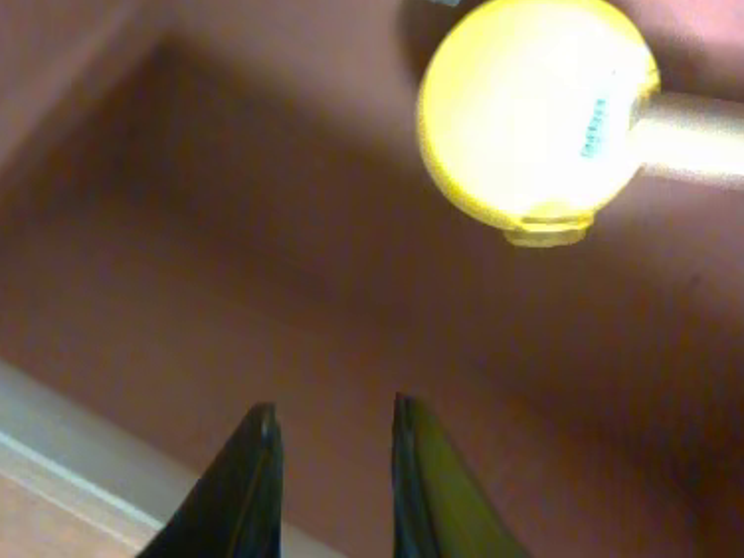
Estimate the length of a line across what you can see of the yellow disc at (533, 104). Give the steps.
Physical size ≈ 5.3 cm
Opposite edges: (439, 46), (636, 169)
Size in the image = sqrt((636 - 439)^2 + (169 - 46)^2) = 232 px
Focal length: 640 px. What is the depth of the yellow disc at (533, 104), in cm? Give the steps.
Depth = focal length * physical size / size in the image = 640 * 5.3 / 232 = 14.6 cm
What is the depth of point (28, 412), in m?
0.110
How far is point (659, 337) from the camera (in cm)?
16.9
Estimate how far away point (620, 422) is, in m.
0.180
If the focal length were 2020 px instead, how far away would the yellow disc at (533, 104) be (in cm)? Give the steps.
Depth = focal length * physical size / size in the image = 2020 * 5.3 / 232 = 46.1 cm
